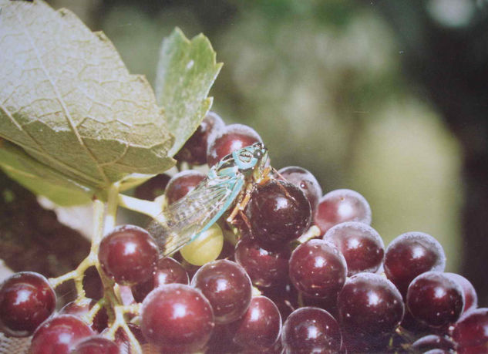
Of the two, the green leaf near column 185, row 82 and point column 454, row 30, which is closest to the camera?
green leaf near column 185, row 82
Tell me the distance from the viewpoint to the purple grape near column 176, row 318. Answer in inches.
5.4
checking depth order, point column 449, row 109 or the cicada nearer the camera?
cicada
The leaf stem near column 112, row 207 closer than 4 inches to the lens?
no
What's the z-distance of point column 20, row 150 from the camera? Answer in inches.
6.4
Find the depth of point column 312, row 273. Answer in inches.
5.9
